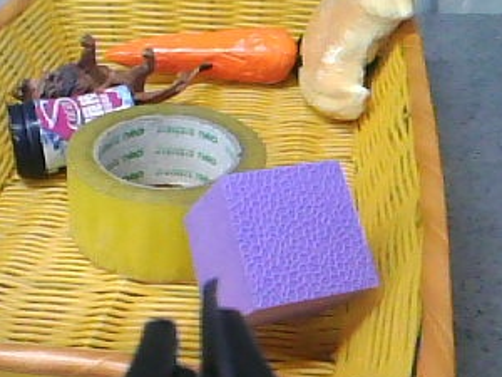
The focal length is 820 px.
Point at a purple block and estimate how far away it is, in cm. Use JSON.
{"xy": [285, 242], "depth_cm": 35.4}
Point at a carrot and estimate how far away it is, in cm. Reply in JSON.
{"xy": [203, 56], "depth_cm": 60.5}
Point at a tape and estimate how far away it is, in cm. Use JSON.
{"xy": [144, 188], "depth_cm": 41.9}
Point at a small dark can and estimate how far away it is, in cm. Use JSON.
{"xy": [61, 126], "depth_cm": 50.0}
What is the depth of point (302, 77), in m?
0.570
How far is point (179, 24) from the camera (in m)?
0.631
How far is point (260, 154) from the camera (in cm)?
44.7
